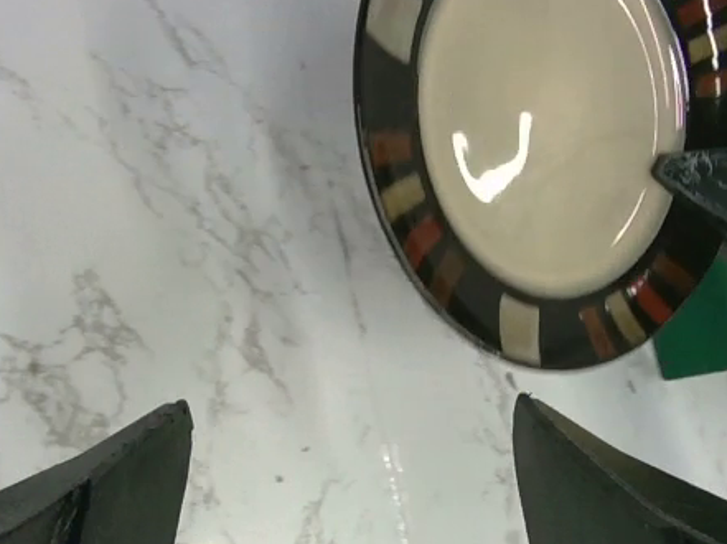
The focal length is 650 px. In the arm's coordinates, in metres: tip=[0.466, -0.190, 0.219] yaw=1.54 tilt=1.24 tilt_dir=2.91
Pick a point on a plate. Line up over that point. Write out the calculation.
Plate: pixel (464, 17)
Going straight down, the gripper lands at: (154, 484)
Offset right in the picture: about 0.073 m
Offset up in the picture: about 0.178 m
Picture right, in the arm's axes = (cos(yaw), sin(yaw)) = (cos(1.54), sin(1.54)) = (0.031, 1.000)
Picture up, in the arm's axes = (-sin(yaw), cos(yaw)) = (-1.000, 0.031)
Move = offset right * picture right + offset up * picture up = 0.073 * (0.031, 1.000) + 0.178 * (-1.000, 0.031) = (-0.176, 0.079) m
New position = tip + move = (0.466, -0.190) + (-0.176, 0.079) = (0.290, -0.111) m
Length of the move = sqrt((-0.176)^2 + 0.079^2) = 0.193 m
Lined up before the move (within 0.02 m)? 0.193 >= 0.02, so no
